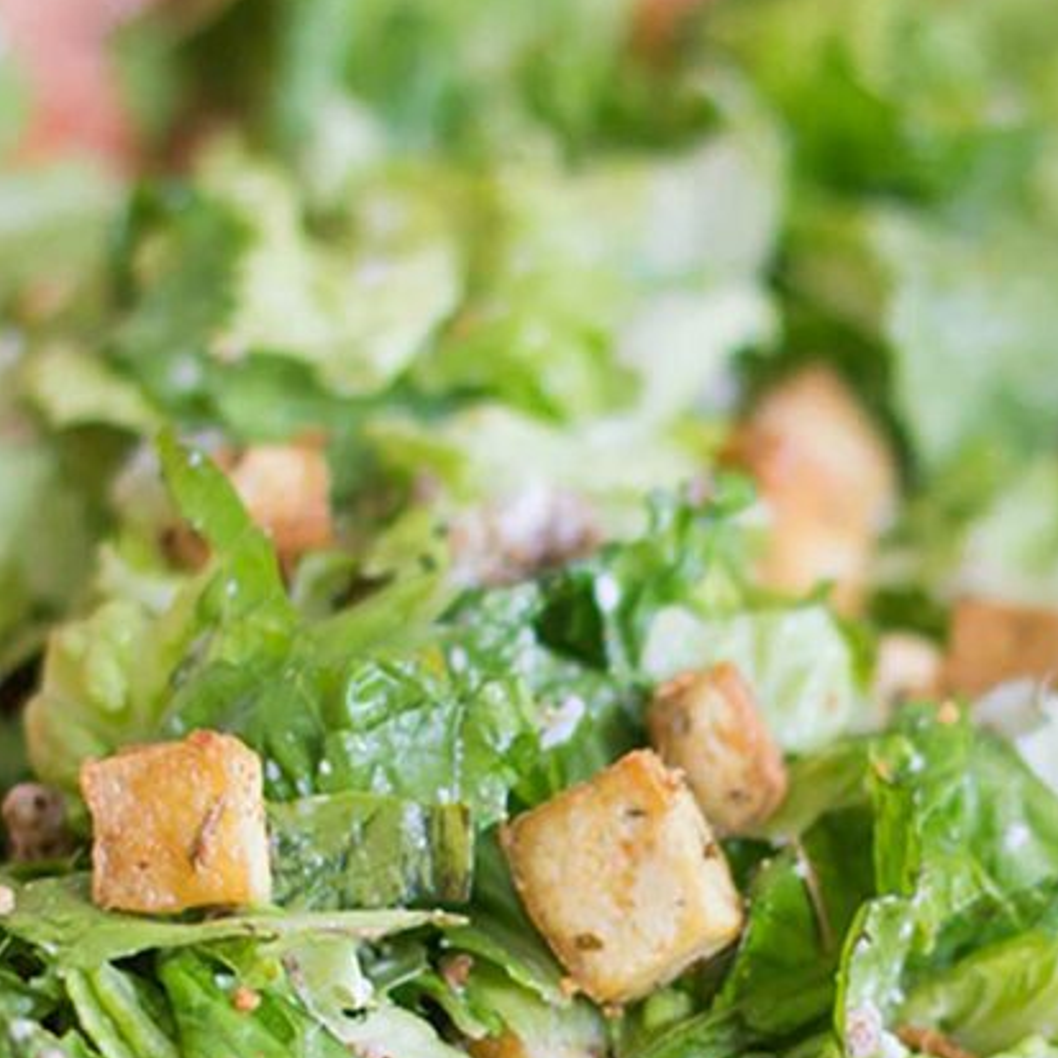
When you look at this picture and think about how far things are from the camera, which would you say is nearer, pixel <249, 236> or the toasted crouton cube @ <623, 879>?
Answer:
the toasted crouton cube @ <623, 879>
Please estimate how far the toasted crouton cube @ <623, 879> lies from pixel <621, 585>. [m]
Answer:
around 0.041 metres
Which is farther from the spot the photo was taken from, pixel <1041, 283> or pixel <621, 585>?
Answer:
pixel <1041, 283>
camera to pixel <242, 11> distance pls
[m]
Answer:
around 0.466 metres
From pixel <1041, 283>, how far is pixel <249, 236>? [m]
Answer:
around 0.092 metres
